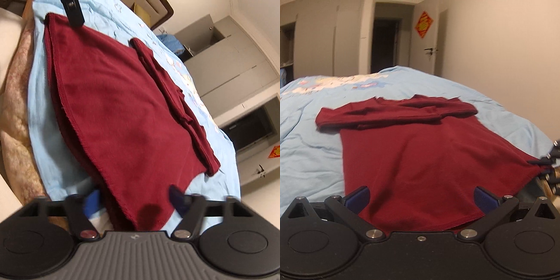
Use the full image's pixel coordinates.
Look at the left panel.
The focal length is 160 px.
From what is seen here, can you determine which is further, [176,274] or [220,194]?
[220,194]

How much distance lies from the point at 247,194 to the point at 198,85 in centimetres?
221.4

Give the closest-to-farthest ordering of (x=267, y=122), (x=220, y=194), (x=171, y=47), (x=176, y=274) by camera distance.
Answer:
1. (x=176, y=274)
2. (x=220, y=194)
3. (x=171, y=47)
4. (x=267, y=122)

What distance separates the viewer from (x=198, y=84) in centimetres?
290.8

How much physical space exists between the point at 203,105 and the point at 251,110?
1.774 m

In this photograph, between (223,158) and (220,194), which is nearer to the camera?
(220,194)

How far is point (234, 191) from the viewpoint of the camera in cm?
61.9

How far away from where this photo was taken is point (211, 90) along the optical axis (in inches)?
110.13

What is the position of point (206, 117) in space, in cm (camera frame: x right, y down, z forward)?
(46.0, -16.1, 104.3)

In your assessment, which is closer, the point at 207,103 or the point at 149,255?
the point at 149,255

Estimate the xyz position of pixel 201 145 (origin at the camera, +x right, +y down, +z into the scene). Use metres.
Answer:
(0.163, 0.012, 0.402)

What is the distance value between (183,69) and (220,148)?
1.243 meters

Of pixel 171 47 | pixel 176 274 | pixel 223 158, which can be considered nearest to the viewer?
pixel 176 274

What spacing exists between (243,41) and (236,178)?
3.211 m

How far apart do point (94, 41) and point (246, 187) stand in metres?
3.058

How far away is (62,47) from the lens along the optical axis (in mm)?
187

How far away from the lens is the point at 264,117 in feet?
11.076

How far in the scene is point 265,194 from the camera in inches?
68.11

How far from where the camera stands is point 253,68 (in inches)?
91.37

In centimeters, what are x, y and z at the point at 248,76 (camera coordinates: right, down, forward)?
(211.0, -127.3, 239.0)

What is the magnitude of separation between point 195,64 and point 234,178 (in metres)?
2.855

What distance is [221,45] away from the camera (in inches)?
101.36

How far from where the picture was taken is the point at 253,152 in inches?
133.04
